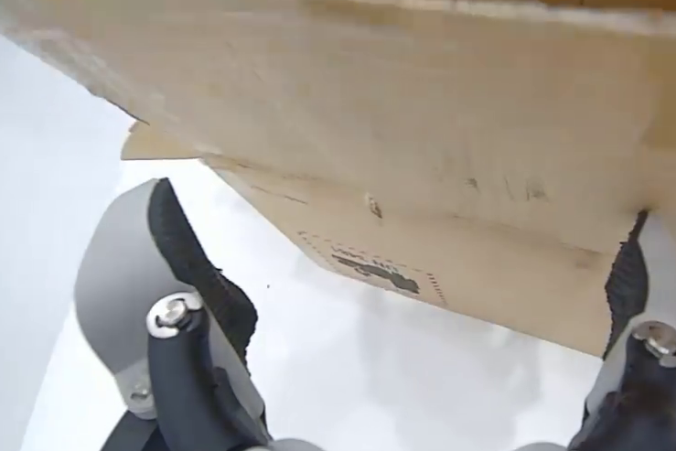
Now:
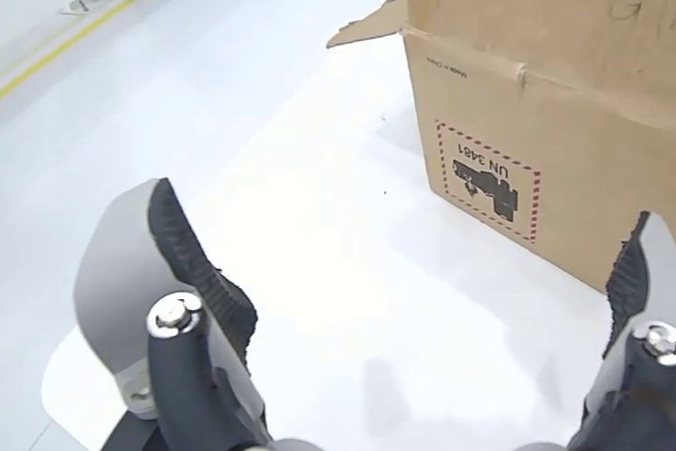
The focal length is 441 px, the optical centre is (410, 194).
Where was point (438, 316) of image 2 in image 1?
[373, 431]
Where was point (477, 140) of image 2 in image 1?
[349, 246]
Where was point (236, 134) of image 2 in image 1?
[94, 174]
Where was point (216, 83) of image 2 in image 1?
[47, 120]
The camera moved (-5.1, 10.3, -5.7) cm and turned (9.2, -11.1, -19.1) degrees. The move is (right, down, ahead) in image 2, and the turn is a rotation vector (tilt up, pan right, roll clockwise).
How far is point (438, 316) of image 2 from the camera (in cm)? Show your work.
Same point in image 1: (373, 431)
Lens distortion: small
Corrected for the turn = (373, 431) rotated by (-9.2, 11.1, 19.1) degrees = (363, 512)
Disparity in y = 512 - 316 = 196 px
Pixels from centre = 512 - 194 = 318 px
Depth = (focal length × move down - pixels from centre × move ahead) / disparity = (441 × 10.3 - 318 × (-5.7)) / 196 = (4542.3 - (-1812.6)) / 196 = 6354.9 / 196 = 32.4 cm
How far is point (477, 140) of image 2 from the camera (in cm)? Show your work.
Same point in image 1: (349, 246)
Lens distortion: small
Corrected for the turn = (349, 246) rotated by (-9.2, 11.1, 19.1) degrees = (407, 308)
Disparity in y = 308 - 140 = 168 px
Pixels from centre = 308 - 194 = 114 px
Depth = (focal length × move down - pixels from centre × move ahead) / disparity = (441 × 10.3 - 114 × (-5.7)) / 168 = (4542.3 - (-649.8)) / 168 = 5192.1 / 168 = 30.9 cm
